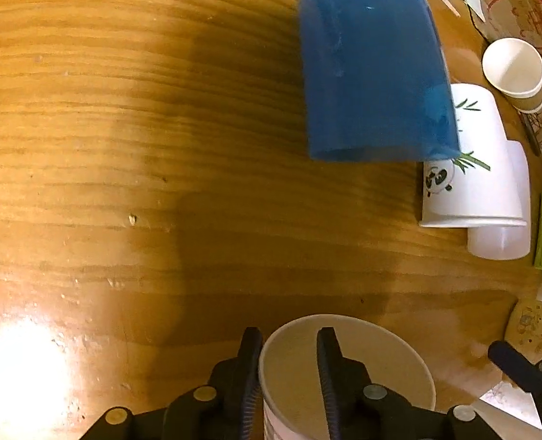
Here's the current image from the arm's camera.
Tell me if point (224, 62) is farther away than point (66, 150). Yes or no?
yes
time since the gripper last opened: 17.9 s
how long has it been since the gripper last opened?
it's been 17.9 seconds since the gripper last opened.
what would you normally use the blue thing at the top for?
it's a cup, so it's normally used for drinking.
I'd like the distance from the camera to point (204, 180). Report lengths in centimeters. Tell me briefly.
That's 12.0 centimetres.
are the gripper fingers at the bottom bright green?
no, the gripper fingers are black.
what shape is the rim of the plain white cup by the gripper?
round, like an oval from here
